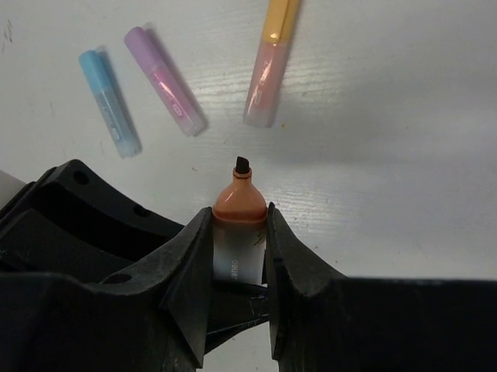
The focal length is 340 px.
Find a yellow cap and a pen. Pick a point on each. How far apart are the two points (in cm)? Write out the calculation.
Yellow cap: pixel (278, 22), depth ~ 27.5 cm
Pen: pixel (170, 91), depth ~ 32.8 cm
Difference in the image plane ~ 11.0 cm
Depth difference = 32.8 - 27.5 = 5.3 cm
Straight-line distance = sqrt(difference in the image plane**2 + depth difference**2) = sqrt(11.0**2 + 5.3**2) = 12.2 cm
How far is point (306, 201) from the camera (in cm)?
31.8
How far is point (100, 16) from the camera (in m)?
0.35
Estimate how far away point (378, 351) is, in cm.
2.9
